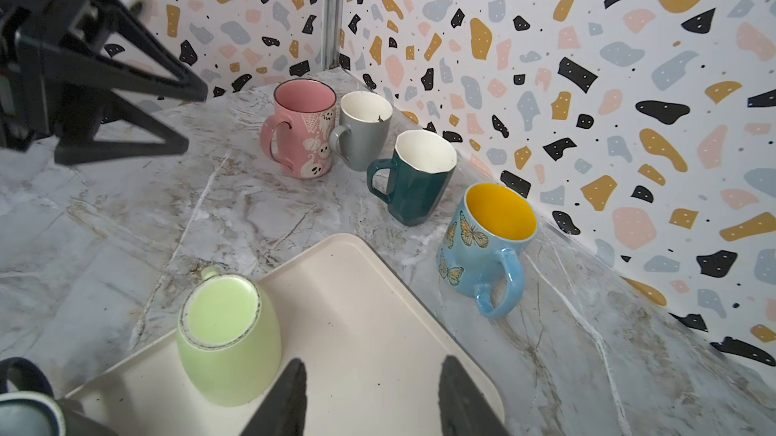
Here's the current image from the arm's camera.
- If you rotated the image a half turn, which side of the pink mug at (303,120) would the handle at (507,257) be on, right or left?
- left
- Should a stitched panorama frame go on the right or left edge to reveal more space on the teal cup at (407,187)'s side of the gripper?
- right
- For the pale green mug at (228,330) and the pink mug at (303,120) to be equally far from the camera by moving only the pink mug at (303,120), should the pink mug at (303,120) go away from the camera or toward the camera?
- toward the camera
- When a scanner sweeps this picture from top to bottom, does it reach the handle earlier than the teal cup?
- no
- After exchanging the positions of the pale green mug at (228,330) and the teal cup, would the camera see the teal cup as the nearer of the two?
- yes
- If a wiper moved leftward across the whole photo, which would it pass later, the pink mug at (303,120) or the handle?
- the pink mug
